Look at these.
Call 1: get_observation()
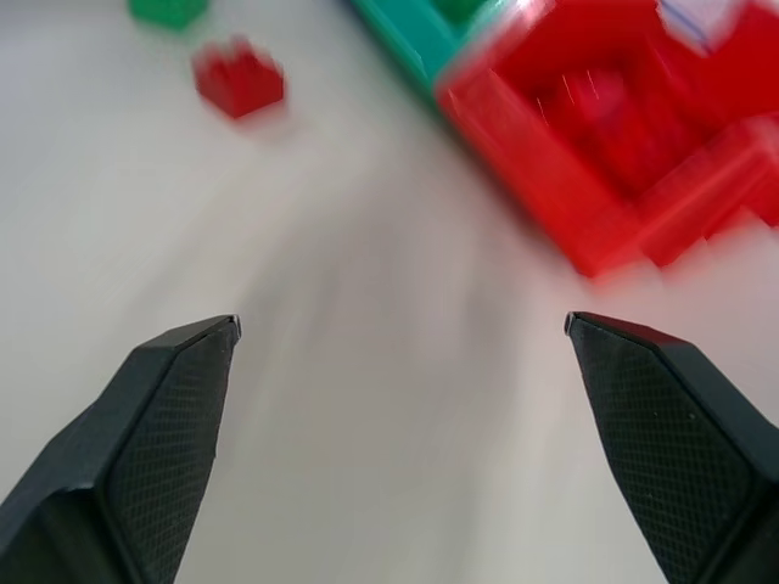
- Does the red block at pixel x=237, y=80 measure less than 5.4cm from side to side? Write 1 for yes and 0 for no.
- 1
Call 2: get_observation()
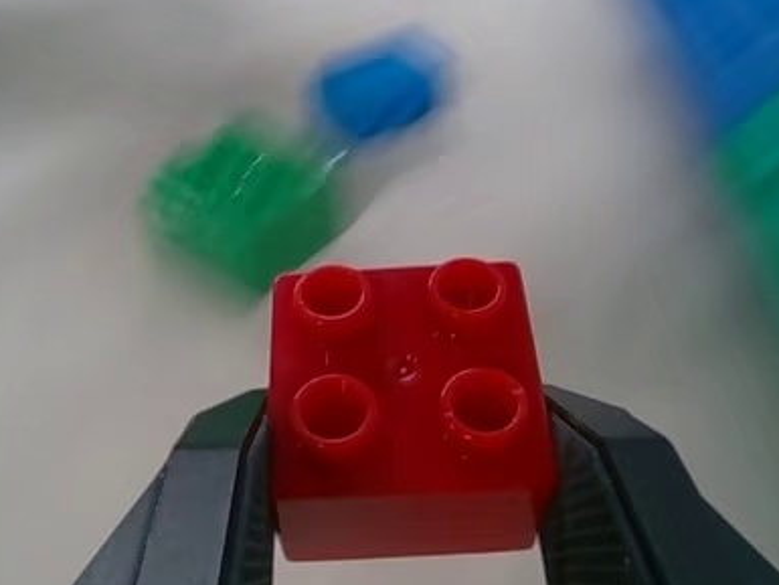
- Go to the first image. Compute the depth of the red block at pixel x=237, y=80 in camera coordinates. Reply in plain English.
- Roughly 22.1cm from the viewpoint.
